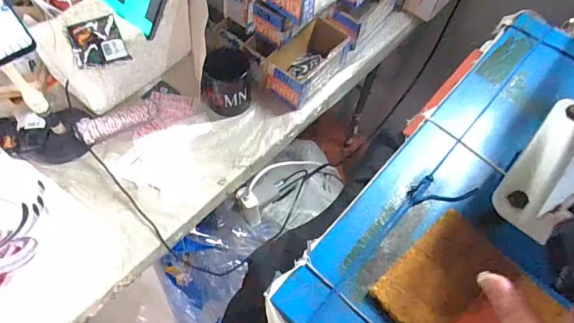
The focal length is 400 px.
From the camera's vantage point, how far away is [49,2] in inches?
31.24

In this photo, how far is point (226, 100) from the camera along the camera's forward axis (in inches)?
27.57

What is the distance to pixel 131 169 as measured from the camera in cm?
67.5

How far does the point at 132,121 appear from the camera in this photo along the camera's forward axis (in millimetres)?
703

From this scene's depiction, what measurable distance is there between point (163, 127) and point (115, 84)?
0.359 ft

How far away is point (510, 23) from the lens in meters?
0.64

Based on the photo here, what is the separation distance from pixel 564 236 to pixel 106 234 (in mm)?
585

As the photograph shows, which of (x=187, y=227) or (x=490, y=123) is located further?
(x=187, y=227)

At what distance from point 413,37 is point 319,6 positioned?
2.585ft

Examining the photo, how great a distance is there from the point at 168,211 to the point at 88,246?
12.7 cm

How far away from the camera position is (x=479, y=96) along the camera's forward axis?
554mm

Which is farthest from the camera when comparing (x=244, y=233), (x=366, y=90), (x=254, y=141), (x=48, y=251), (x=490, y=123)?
(x=366, y=90)

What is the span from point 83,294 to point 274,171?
453mm

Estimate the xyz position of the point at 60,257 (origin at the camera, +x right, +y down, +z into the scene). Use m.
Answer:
(-0.338, 0.143, 0.590)

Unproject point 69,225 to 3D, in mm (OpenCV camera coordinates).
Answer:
(-341, 100, 620)

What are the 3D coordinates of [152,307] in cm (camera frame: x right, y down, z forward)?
(-43.8, 47.4, 128.7)

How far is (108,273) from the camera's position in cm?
58.4

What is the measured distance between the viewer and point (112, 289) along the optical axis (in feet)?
1.92

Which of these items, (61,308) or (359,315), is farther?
(61,308)

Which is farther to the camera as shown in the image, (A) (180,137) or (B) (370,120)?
(B) (370,120)

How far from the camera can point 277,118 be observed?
73.9 cm

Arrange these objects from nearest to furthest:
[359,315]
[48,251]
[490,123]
1. [359,315]
2. [490,123]
3. [48,251]

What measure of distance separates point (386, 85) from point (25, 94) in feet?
3.72
